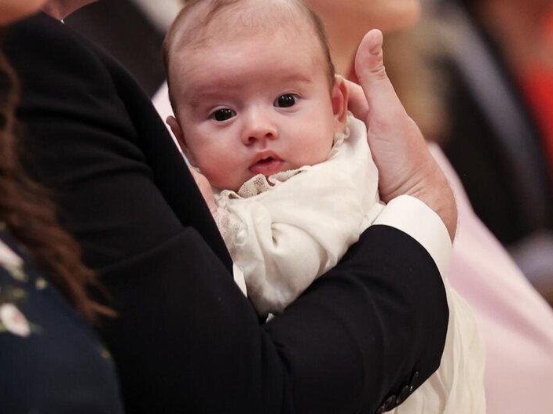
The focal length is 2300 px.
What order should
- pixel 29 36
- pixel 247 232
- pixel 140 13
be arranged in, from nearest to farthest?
pixel 29 36
pixel 247 232
pixel 140 13

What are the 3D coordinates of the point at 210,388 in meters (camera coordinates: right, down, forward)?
(-0.07, 0.19, 2.35)

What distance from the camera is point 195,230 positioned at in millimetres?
2532

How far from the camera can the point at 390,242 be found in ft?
9.22

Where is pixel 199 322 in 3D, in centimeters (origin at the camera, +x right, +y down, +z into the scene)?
(-8, 12, 234)

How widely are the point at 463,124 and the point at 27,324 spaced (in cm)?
367

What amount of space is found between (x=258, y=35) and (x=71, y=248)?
94 centimetres

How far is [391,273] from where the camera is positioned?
8.94ft

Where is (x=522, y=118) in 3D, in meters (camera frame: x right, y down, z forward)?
(0.62, -0.22, 5.77)

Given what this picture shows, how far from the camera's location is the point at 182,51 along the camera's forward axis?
3211 millimetres

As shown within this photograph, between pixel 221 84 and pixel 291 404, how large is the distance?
0.80 metres

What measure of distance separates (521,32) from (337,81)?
2.50 meters

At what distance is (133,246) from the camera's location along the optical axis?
7.65ft

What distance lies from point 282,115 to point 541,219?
280 centimetres

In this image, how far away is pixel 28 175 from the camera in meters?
2.31

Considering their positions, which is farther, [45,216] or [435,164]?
[435,164]

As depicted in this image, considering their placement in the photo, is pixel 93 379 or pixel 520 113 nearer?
pixel 93 379

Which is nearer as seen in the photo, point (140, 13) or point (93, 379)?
point (93, 379)

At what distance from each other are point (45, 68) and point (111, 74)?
7.4 inches

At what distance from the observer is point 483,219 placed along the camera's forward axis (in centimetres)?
563

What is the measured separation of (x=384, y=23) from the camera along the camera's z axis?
4606mm

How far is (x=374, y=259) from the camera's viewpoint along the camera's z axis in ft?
9.04

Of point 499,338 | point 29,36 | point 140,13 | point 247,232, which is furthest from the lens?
point 140,13
